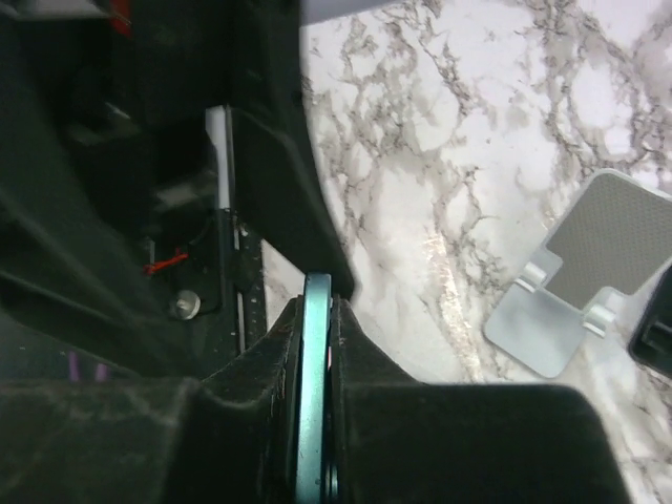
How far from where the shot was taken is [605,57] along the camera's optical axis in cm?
41.5

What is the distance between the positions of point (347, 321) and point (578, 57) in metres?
0.450

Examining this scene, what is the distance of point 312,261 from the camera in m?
0.170

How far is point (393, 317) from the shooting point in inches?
14.27

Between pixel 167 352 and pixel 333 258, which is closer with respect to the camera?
pixel 167 352

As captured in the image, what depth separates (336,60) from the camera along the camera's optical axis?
1.569 feet

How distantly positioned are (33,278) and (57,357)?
35.6 centimetres

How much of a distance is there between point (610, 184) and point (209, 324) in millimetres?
339

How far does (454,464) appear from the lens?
0.099ft

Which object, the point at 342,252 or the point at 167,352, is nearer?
the point at 167,352

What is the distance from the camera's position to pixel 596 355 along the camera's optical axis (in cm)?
32.2

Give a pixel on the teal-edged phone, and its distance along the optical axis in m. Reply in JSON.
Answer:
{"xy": [314, 420], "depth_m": 0.091}

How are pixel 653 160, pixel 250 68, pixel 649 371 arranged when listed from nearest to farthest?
pixel 250 68 < pixel 649 371 < pixel 653 160

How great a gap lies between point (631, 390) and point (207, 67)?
1.175 ft

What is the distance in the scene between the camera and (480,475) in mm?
30

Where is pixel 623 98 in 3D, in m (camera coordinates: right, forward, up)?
(0.276, 0.396, 0.152)

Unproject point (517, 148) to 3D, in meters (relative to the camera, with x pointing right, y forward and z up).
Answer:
(0.173, 0.397, 0.102)

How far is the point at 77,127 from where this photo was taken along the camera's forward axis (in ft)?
0.423
